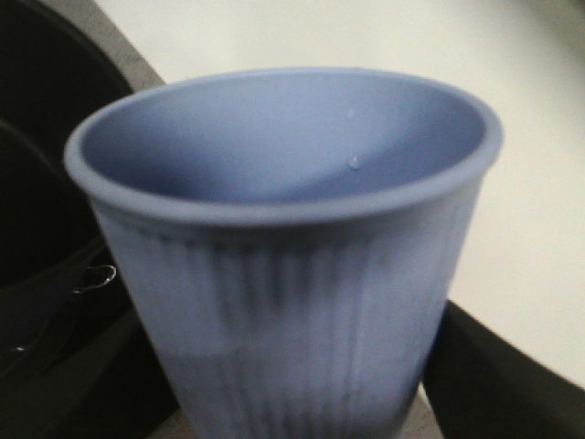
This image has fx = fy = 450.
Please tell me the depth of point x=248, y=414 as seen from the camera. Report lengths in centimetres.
7.9 cm

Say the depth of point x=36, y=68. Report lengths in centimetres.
22.5 cm

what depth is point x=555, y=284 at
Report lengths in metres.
0.345 m

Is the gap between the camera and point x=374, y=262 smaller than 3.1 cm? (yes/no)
no

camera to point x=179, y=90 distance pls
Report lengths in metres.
0.104 m

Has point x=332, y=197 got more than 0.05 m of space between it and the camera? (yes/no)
yes

